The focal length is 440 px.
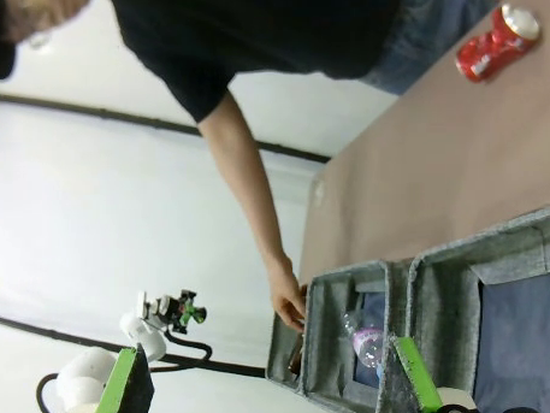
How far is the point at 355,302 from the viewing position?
0.781 meters

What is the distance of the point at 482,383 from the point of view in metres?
0.421

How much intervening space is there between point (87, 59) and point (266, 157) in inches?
31.62

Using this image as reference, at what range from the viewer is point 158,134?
167.3cm

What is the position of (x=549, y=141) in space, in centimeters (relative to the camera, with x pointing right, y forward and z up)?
(29.4, 40.2, 7.2)

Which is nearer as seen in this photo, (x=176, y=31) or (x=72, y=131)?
(x=176, y=31)

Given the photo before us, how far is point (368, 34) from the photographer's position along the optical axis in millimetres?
735

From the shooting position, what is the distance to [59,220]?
1497 mm

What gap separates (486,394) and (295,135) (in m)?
1.409

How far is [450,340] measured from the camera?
1.520 feet

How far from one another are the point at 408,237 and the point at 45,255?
1.313 metres

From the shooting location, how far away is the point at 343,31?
725 mm

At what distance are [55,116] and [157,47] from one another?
1.111 m

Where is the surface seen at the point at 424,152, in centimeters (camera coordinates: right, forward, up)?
(24.3, 68.3, 8.9)

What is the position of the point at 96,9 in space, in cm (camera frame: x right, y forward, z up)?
(-59.7, 130.4, 68.2)

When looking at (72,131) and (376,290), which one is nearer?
(376,290)

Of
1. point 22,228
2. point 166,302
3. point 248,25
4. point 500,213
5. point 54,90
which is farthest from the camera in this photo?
point 54,90

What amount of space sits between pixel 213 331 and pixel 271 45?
3.514 feet

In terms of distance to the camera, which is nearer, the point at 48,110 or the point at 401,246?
the point at 401,246

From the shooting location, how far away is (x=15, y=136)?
5.090 ft

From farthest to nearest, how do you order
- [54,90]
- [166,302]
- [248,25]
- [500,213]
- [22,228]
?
1. [54,90]
2. [22,228]
3. [166,302]
4. [248,25]
5. [500,213]

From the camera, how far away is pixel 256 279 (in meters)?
1.575

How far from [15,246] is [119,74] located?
0.760 m
